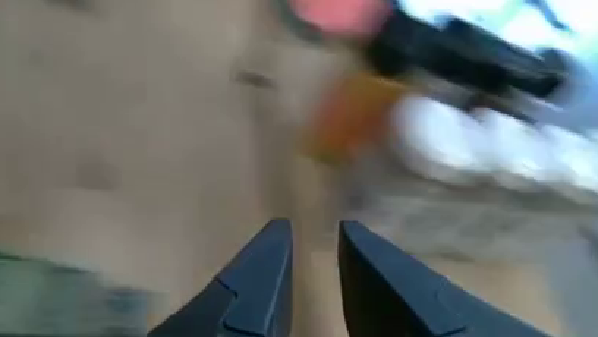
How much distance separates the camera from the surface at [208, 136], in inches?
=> 14.8 in
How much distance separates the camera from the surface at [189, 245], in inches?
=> 12.6 in
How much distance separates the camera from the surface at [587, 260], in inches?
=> 68.9 in
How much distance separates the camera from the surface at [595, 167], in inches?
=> 11.1 in
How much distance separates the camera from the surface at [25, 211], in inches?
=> 11.3 in
